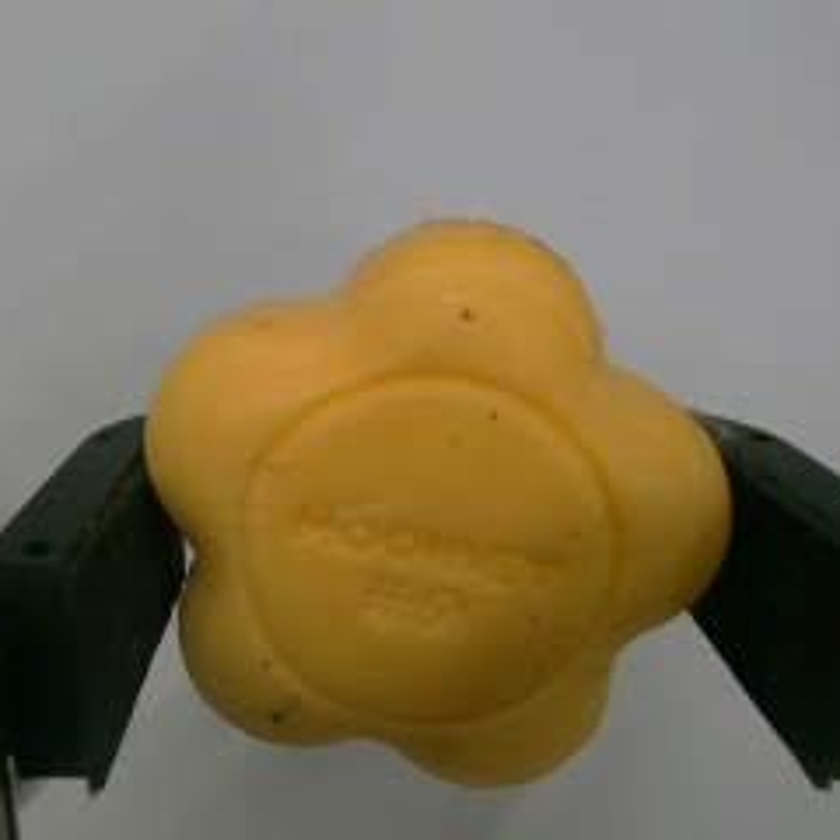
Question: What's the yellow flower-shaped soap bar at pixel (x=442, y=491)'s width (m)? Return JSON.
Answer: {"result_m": 0.05}

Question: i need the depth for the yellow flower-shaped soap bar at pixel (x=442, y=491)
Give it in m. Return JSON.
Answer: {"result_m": 0.07}

